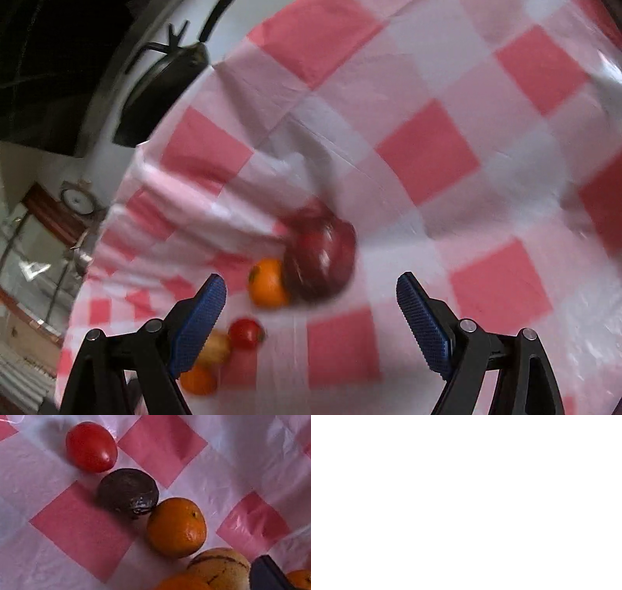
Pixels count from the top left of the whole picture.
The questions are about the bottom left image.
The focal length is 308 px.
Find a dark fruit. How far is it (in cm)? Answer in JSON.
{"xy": [127, 491], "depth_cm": 19.8}
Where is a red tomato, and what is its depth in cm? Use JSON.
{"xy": [91, 448], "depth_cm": 21.1}
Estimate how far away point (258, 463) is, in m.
0.234
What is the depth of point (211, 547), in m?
0.241
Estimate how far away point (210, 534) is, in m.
0.250
